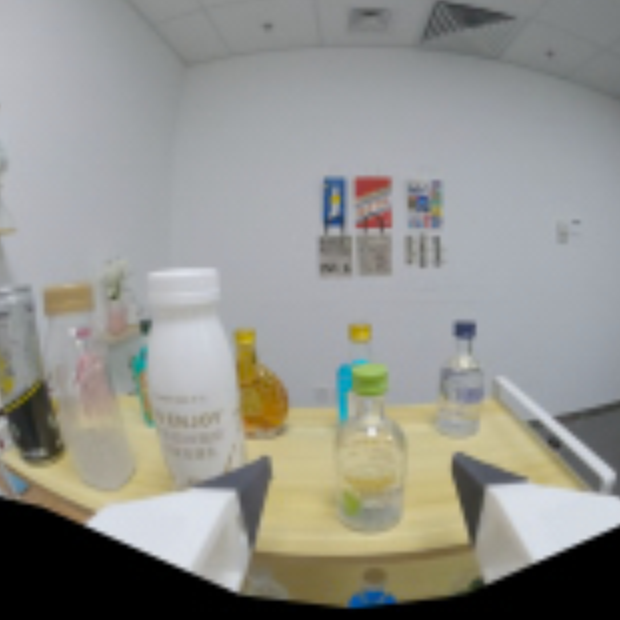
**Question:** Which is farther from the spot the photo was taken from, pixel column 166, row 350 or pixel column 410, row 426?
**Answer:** That would be pixel column 410, row 426.

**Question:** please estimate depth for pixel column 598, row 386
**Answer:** 1.89 m.

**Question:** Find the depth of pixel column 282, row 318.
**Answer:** Roughly 2.02 m from the viewpoint.

